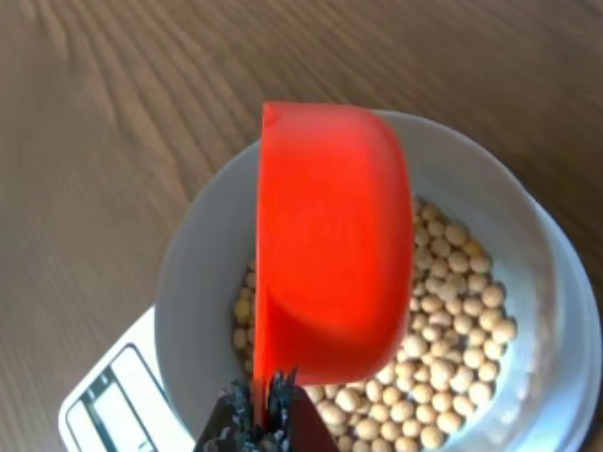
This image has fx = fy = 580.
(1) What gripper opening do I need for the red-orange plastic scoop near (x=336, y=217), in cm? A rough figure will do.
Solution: Something like 3 cm.
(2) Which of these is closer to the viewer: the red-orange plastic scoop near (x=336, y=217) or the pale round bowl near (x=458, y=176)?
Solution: The red-orange plastic scoop, by the look of it.
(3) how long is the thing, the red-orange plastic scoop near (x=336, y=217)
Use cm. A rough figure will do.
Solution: 6 cm end to end.
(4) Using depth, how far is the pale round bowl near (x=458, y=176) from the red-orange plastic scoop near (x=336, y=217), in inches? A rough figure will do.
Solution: Somewhere around 3 in.
